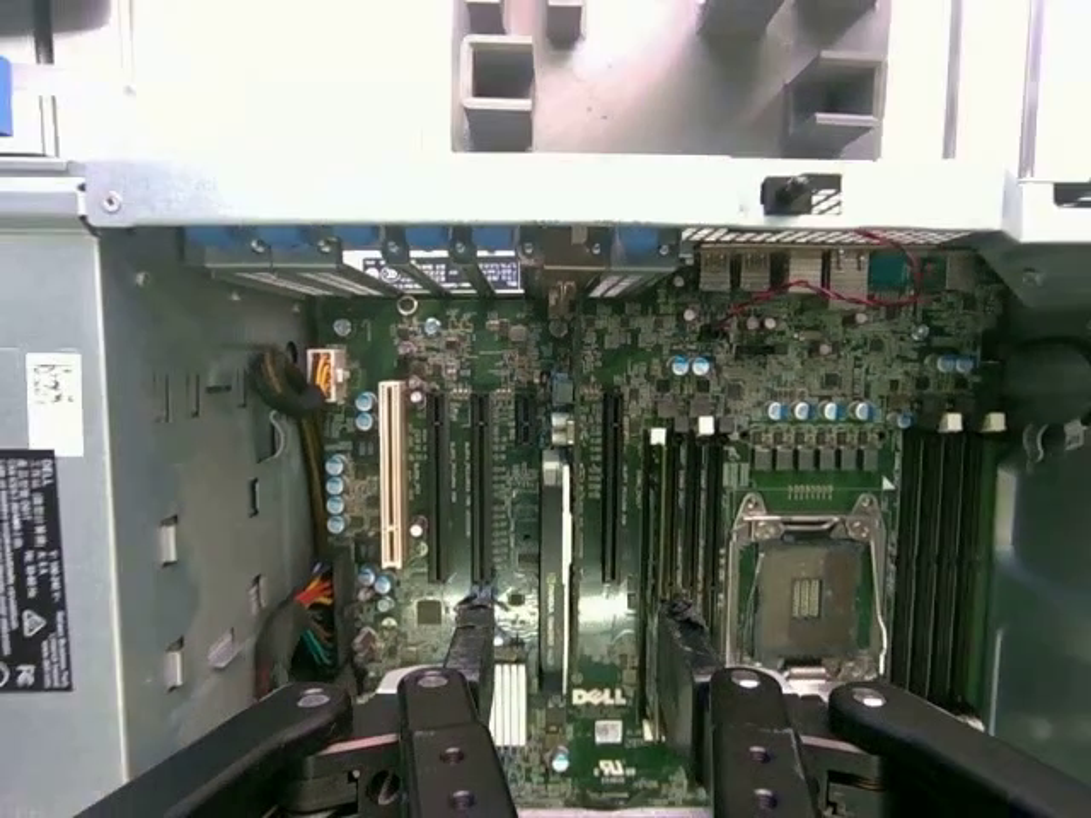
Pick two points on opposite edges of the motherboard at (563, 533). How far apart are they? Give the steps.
Real size ≈ 27.9 cm
Edges: (337, 546), (920, 514)
Size in the image = sqrt((920 - 337)^2 + (546 - 514)^2) = 584 px
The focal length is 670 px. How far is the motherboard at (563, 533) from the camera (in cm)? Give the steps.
Depth = focal length * real size / size in the image = 670 * 27.9 / 584 = 32.0 cm
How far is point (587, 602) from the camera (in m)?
0.324
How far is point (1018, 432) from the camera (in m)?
0.306
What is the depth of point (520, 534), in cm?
32.1
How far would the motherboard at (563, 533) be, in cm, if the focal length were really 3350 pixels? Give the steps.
Depth = focal length * real size / size in the image = 3350 * 27.9 / 584 = 160.0 cm
